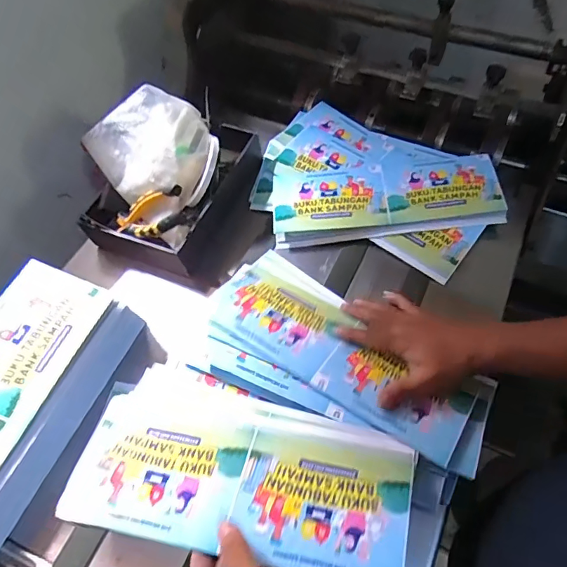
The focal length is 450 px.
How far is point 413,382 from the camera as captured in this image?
0.436 m

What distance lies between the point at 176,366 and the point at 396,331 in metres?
0.251

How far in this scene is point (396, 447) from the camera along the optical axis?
16.43 inches

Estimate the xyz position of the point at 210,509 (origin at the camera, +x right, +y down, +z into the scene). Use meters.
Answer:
(-0.061, 0.200, 0.401)

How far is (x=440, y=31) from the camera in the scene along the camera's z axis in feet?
2.161

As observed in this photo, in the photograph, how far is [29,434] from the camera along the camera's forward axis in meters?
0.475

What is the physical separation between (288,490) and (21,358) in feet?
0.999

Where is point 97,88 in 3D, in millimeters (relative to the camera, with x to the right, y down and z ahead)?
(-297, -319, 788)

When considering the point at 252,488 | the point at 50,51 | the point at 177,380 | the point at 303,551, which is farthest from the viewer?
the point at 50,51

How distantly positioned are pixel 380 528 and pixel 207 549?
14.8 centimetres

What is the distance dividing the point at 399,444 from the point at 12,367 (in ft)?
1.300

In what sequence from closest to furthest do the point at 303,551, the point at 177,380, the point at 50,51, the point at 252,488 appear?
the point at 303,551, the point at 252,488, the point at 177,380, the point at 50,51

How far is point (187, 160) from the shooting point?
22.89 inches

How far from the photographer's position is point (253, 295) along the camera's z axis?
53.0 centimetres

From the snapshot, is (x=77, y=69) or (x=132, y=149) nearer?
(x=132, y=149)

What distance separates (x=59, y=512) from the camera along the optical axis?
425 millimetres

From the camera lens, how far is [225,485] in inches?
16.18

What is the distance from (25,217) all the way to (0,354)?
0.373 m

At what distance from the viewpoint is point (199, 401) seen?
1.585ft

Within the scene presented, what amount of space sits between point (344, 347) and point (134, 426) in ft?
0.738

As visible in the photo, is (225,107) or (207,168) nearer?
(207,168)

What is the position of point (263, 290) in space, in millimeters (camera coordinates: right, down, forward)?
(-20, 10, 538)
